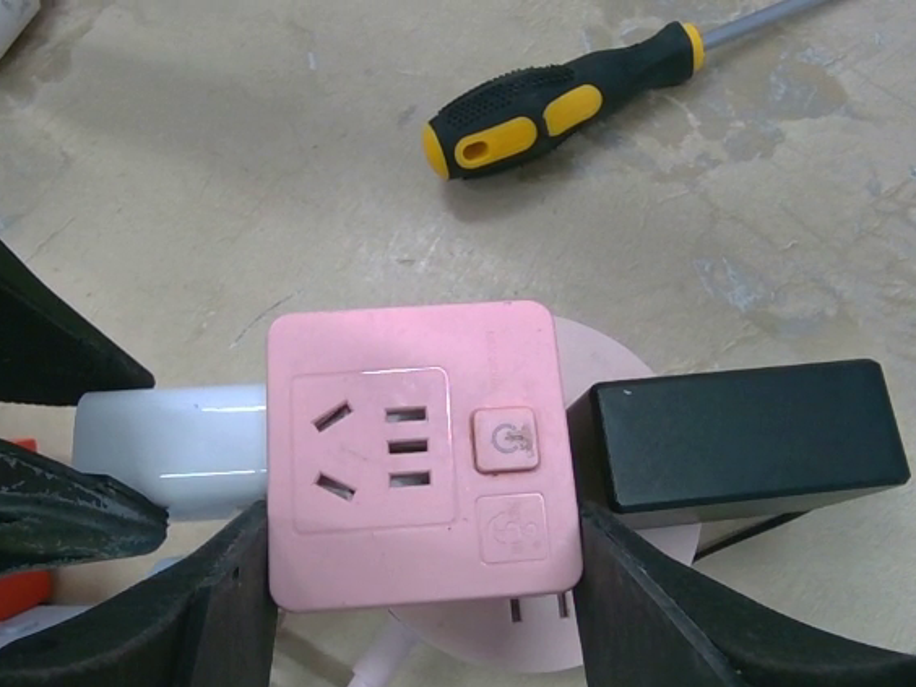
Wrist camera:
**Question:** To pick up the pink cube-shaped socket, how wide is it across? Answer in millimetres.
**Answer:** 58

